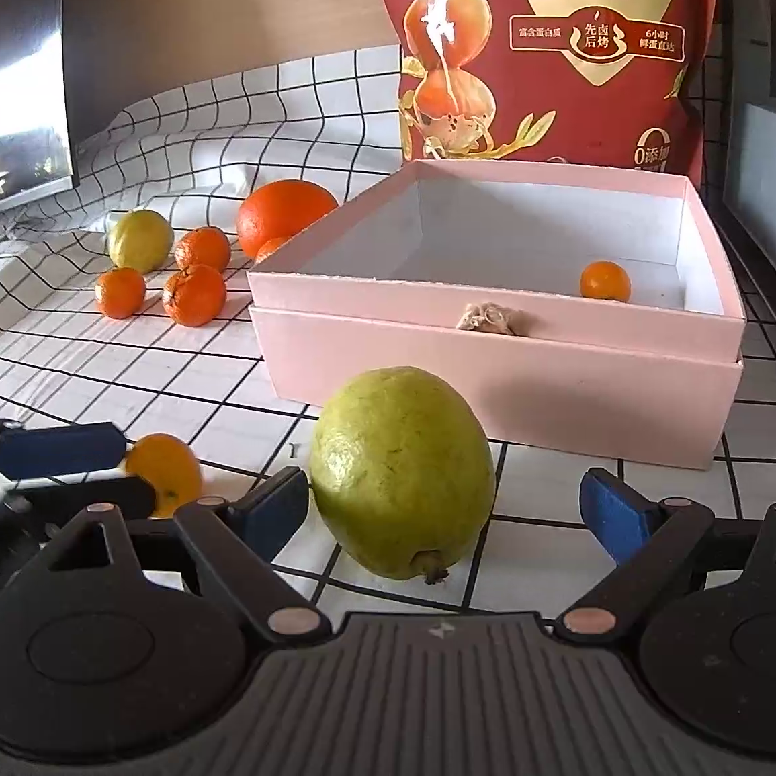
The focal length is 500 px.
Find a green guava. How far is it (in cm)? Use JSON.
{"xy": [402, 471], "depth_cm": 11.7}
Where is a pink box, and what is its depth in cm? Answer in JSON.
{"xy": [504, 387], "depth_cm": 18.5}
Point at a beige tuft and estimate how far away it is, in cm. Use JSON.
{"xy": [491, 318], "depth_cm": 17.2}
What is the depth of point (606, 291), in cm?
26.6
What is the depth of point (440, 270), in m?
0.336
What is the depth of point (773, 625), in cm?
4.6
